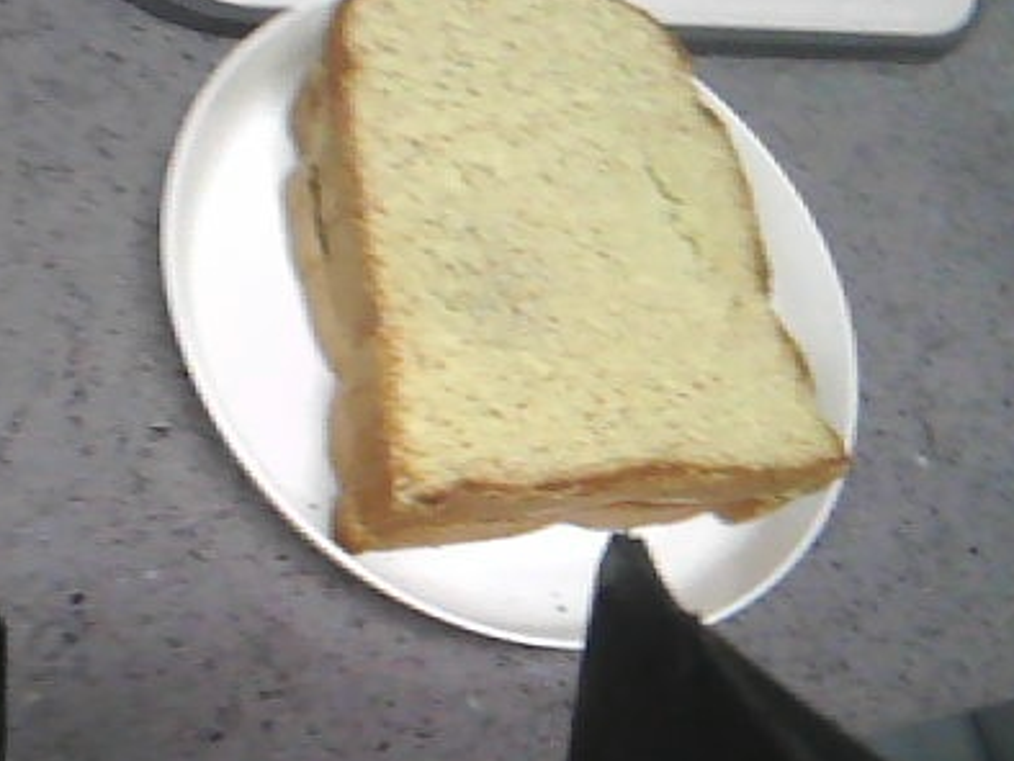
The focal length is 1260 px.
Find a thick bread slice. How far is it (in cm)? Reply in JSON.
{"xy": [554, 338], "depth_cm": 26.3}
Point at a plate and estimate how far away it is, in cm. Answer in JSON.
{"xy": [250, 350], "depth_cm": 28.8}
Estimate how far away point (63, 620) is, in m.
0.253
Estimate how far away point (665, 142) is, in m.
0.301
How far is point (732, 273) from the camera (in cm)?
29.2
